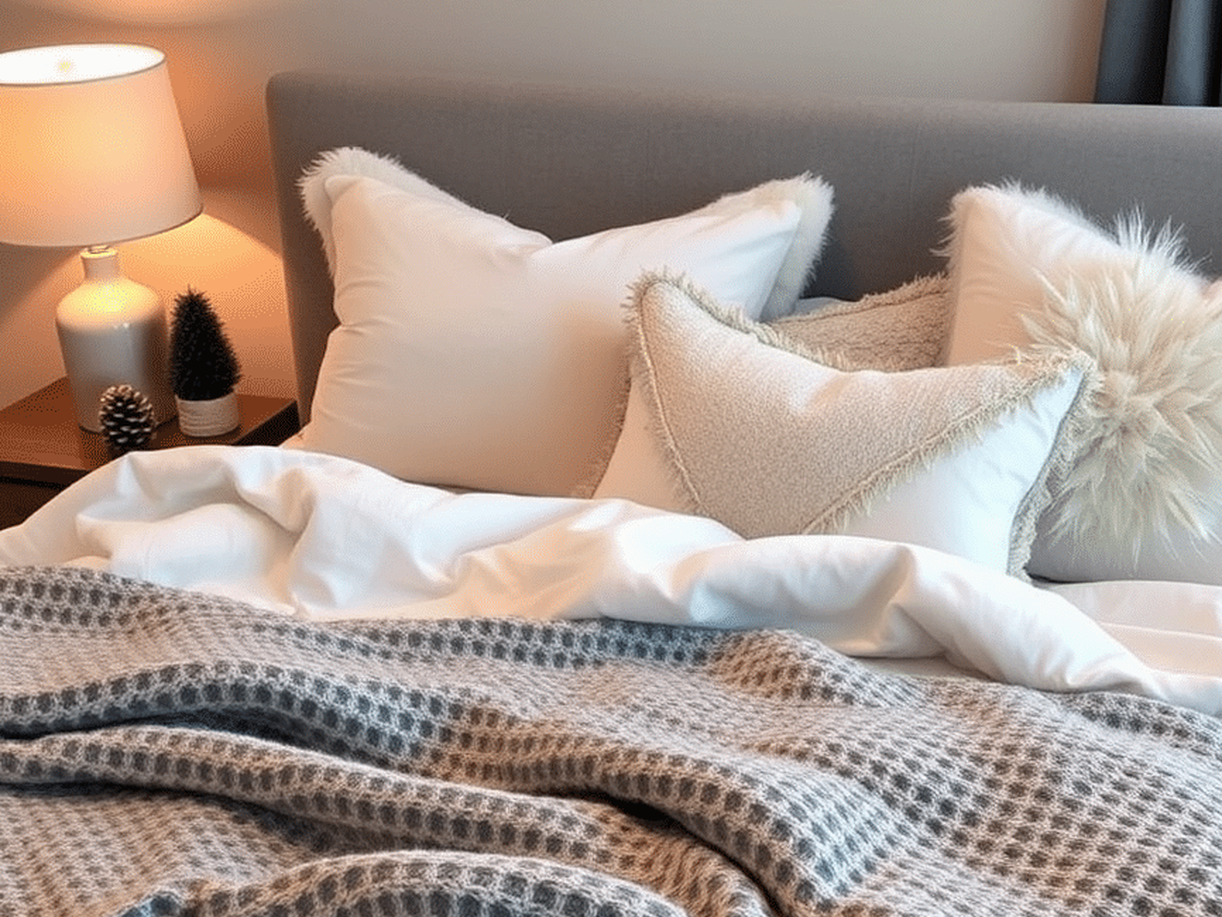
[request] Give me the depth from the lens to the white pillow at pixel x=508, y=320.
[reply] About 279 cm.
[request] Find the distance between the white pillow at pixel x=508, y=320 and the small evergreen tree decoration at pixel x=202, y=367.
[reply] Close to 64 cm.
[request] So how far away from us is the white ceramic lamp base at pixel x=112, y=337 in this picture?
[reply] It's 327 cm away.
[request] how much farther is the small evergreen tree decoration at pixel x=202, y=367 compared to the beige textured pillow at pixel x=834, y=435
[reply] Just about 76 cm.
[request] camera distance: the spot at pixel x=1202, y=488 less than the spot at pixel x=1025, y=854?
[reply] no
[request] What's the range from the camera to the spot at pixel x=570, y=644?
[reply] Looks like 235 cm.
